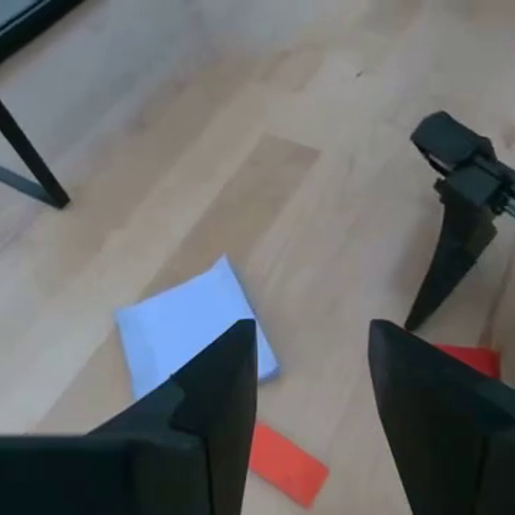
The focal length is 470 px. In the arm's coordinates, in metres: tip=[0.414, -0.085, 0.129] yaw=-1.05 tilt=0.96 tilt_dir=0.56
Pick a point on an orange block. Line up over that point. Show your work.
Orange block: at (283, 464)
Going straight down, the gripper lands at: (313, 461)
Error right in the image: about -0.014 m
Error up in the image: about -0.001 m
Image right, in the arm's axes = (cos(yaw), sin(yaw)) = (cos(-1.05), sin(-1.05)) = (0.498, -0.867)
Image up, in the arm's axes = (-sin(yaw), cos(yaw)) = (0.867, 0.498)
Move = error right * image right + error up * image up = -0.014 * (0.498, -0.867) + (-0.001) * (0.867, 0.498) = (-0.008, 0.012) m
Goal = tip + move = (0.414, -0.085) + (-0.008, 0.012) = (0.406, -0.073) m
Length of the move = sqrt((-0.008)^2 + 0.012^2) = 0.014 m
Already lined up (within 0.02 m)? 0.014 < 0.02, so yes
